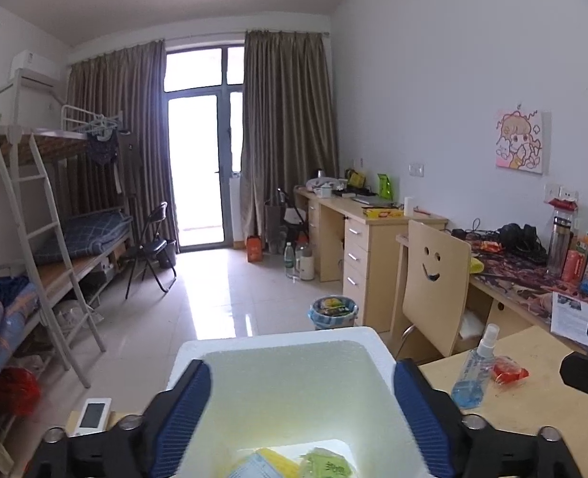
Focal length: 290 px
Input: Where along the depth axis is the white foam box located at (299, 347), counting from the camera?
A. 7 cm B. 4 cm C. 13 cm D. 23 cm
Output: D. 23 cm
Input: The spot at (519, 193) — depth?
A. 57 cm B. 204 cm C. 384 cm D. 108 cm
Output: D. 108 cm
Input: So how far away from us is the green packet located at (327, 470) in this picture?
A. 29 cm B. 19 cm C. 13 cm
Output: B. 19 cm
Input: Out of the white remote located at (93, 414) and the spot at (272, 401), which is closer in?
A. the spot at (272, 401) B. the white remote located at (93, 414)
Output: A. the spot at (272, 401)
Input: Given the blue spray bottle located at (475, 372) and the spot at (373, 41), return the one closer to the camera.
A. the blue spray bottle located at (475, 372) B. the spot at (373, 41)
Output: A. the blue spray bottle located at (475, 372)
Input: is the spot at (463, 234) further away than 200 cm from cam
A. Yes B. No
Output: B. No
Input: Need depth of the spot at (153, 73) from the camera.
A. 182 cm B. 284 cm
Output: B. 284 cm
